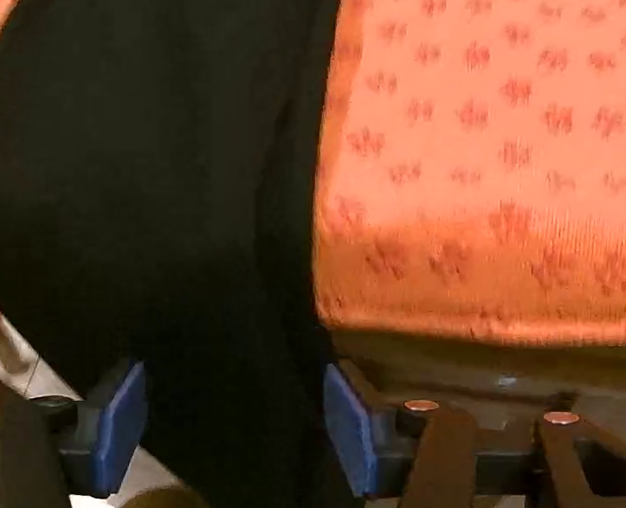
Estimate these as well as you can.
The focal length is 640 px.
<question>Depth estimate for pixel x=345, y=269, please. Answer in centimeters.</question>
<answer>18.5 cm.</answer>
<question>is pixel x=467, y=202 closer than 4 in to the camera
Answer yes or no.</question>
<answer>No.</answer>
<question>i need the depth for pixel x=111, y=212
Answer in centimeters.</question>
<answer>18.9 cm.</answer>
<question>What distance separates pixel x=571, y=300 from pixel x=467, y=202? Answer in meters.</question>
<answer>0.041 m.</answer>
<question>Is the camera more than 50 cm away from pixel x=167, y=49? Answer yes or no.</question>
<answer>No.</answer>
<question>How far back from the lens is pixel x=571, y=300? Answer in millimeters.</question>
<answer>170 mm.</answer>
